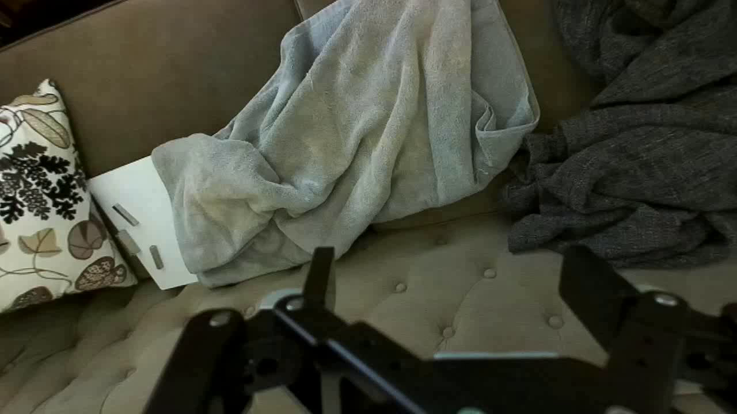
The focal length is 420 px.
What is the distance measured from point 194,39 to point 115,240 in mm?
515

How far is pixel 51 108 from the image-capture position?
0.838 meters

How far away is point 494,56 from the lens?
0.667 m

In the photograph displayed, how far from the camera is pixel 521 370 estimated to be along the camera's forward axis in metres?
0.092

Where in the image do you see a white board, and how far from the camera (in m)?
(154,213), 0.919 m

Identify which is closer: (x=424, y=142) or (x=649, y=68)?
(x=649, y=68)

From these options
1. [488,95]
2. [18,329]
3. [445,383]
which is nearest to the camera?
[445,383]

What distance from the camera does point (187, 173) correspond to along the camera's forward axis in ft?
2.611

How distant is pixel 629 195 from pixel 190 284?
0.885 m

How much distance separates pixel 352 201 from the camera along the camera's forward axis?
31.15 inches

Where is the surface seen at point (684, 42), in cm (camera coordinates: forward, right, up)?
(56.0, 41.6, 22.0)

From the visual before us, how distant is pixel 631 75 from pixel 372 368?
26.33 inches

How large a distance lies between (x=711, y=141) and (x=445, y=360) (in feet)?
2.168

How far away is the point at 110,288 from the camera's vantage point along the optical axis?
1106 millimetres

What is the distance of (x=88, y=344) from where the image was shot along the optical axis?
949mm

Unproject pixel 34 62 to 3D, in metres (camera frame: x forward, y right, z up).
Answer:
(0.833, -0.661, 0.288)

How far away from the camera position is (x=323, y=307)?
11.6cm

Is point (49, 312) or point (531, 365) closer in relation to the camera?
point (531, 365)
